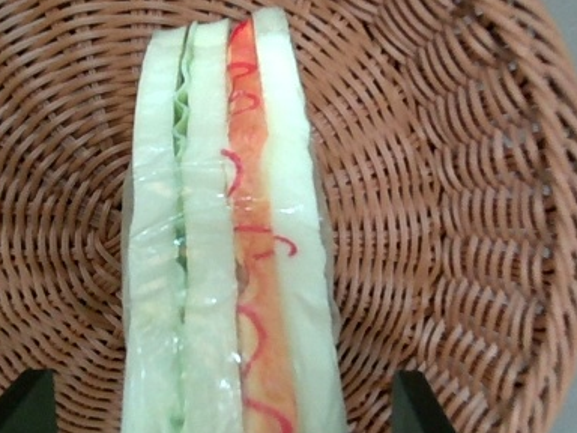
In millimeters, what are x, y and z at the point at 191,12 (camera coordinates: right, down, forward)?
(-35, -74, 207)

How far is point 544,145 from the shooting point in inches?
7.22

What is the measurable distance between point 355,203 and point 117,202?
0.09 metres

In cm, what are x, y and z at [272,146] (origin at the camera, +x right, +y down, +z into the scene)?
(-0.4, -1.9, 15.7)

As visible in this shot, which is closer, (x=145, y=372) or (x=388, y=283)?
(x=145, y=372)

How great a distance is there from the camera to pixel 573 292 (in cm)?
19.1

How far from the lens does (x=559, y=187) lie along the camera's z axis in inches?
7.14

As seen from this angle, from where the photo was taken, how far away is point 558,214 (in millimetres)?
184

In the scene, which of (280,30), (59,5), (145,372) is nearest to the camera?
(145,372)

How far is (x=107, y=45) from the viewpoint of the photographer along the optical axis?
0.687ft

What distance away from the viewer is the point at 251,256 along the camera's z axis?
0.14 metres

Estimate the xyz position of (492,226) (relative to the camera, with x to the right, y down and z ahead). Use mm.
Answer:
(72, 3, 209)

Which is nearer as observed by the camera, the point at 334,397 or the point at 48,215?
the point at 334,397

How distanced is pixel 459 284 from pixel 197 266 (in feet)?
0.41

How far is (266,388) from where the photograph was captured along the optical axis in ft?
0.42

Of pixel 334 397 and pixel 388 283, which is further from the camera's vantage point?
pixel 388 283

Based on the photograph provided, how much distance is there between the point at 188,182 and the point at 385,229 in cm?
10.0

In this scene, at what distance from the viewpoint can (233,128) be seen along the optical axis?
160 millimetres

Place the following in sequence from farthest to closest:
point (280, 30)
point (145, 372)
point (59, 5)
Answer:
point (59, 5), point (280, 30), point (145, 372)

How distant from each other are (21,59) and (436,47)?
14.8cm

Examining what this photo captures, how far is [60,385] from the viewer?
0.24 metres

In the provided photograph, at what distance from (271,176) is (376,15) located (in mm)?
88
